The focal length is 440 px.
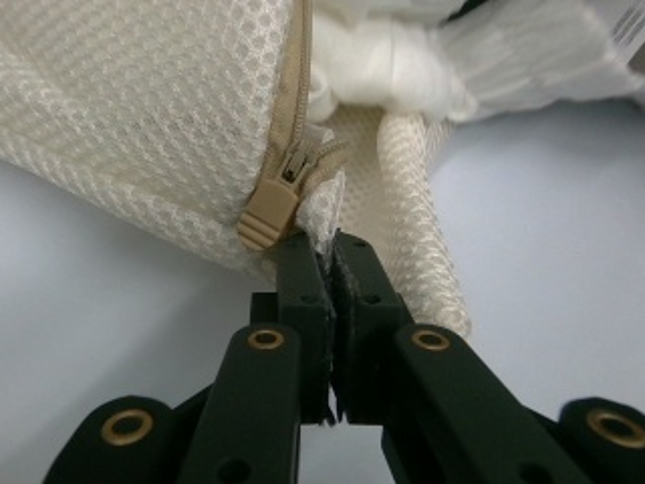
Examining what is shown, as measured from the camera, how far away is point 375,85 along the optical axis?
0.428 feet

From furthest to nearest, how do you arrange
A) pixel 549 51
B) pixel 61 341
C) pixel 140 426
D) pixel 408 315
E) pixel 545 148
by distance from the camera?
pixel 545 148, pixel 549 51, pixel 61 341, pixel 408 315, pixel 140 426

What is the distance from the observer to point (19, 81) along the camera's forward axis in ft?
0.30

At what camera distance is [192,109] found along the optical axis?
0.10 metres

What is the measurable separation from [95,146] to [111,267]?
5.1 cm

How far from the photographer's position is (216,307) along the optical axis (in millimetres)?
135

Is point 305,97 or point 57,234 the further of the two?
point 57,234

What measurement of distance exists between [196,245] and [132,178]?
0.82 inches

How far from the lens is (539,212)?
0.603 feet

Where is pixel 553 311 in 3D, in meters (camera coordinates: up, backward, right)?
(-0.025, -0.163, 0.082)

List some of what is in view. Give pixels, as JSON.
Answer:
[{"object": "mesh laundry bag", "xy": [105, 132]}]

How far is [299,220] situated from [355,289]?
0.03m

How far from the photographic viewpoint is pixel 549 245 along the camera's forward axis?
177mm

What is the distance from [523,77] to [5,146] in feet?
0.56

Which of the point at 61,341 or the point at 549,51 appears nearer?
the point at 61,341

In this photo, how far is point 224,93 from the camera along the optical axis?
8.8 cm

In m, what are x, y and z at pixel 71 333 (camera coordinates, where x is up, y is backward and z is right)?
(-0.027, -0.121, -0.073)

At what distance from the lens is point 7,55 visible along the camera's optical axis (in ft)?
0.30
